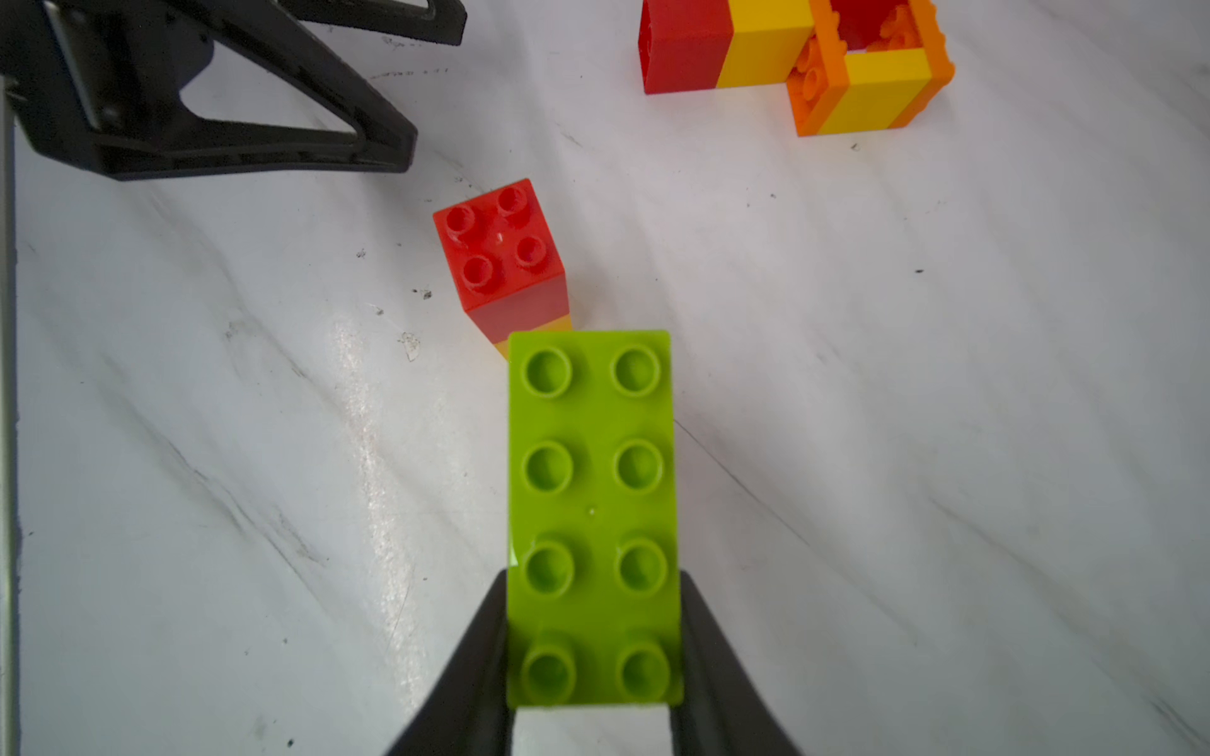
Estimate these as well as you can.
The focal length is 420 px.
### In terms of width, is the green lego brick located at (594,573) larger than 13mm? Yes or no?
yes

### hey, in this photo is the yellow brick located at (888,77) on the left or right side of the green lego brick located at (594,573)?
right

### To reach the yellow brick located at (888,77), which vertical direction in the picture must the green lego brick located at (594,573) travel?
up

### The green lego brick located at (594,573) is the goal; which way does the yellow brick located at (888,77) move relative to the camera: farther or closer?
closer

